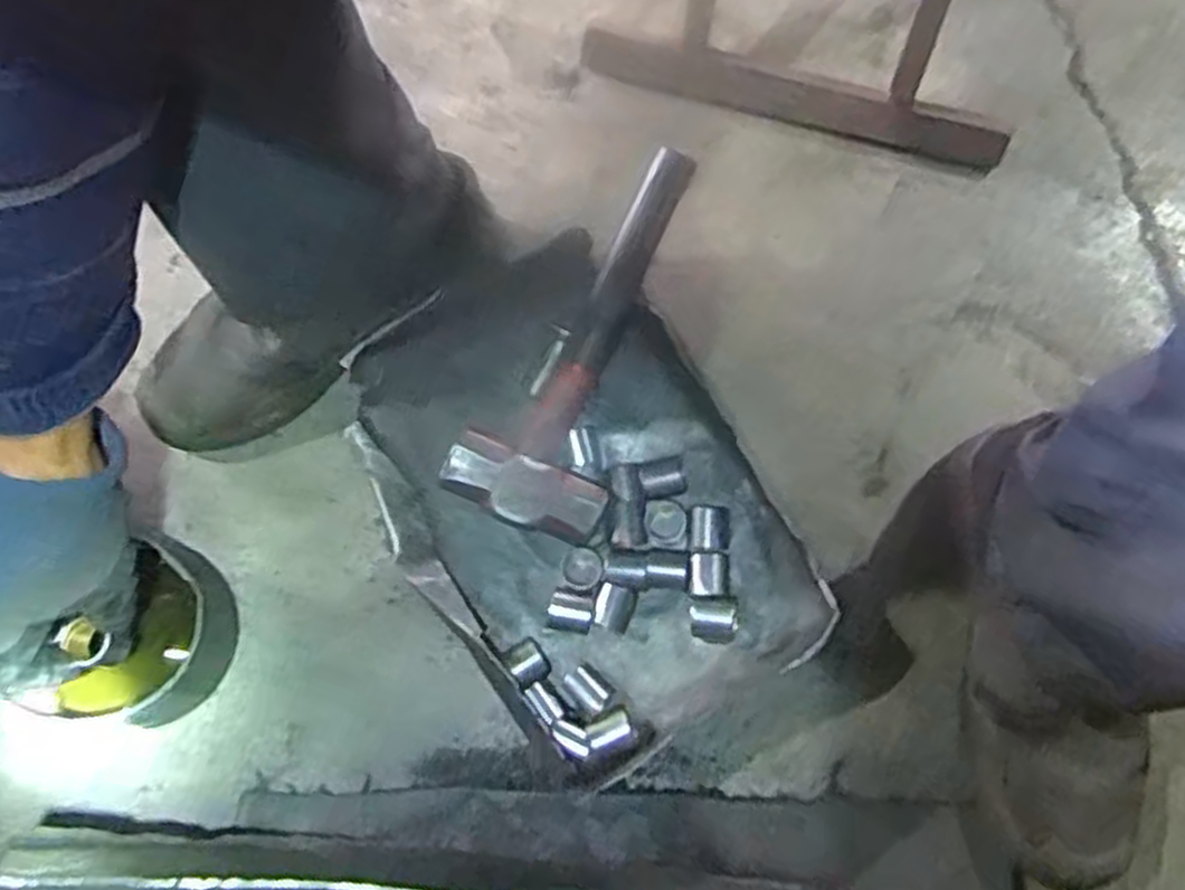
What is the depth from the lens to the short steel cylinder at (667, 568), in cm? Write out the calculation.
Opposite edges: (646, 568), (687, 568)
Actual size across the line of sight ~ 2.6 cm
Size in the image = 687 - 646 = 41 px
Focal length ~ 890 px
Distance = focal length * actual size / size in the image = 890 * 2.6 / 41 = 56.4 cm
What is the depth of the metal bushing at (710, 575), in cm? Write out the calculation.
Opposite edges: (707, 552), (707, 597)
Actual size across the line of sight ~ 2.8 cm
Size in the image = 597 - 552 = 45 px
Distance = focal length * actual size / size in the image = 890 * 2.8 / 45 = 55.4 cm
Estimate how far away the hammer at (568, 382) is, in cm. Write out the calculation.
Opposite edges: (694, 163), (490, 511)
Actual size across the line of sight ~ 26.3 cm
Size in the image = sqrt((694 - 490)**2 + (511 - 163)**2) = 403 px
Distance = focal length * actual size / size in the image = 890 * 26.3 / 403 = 58.1 cm
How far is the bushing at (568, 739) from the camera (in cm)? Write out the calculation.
Opposite edges: (552, 726), (589, 751)
Actual size across the line of sight ~ 2.6 cm
Size in the image = sqrt((589 - 552)**2 + (751 - 726)**2) = 45 px
Distance = focal length * actual size / size in the image = 890 * 2.6 / 45 = 51.4 cm
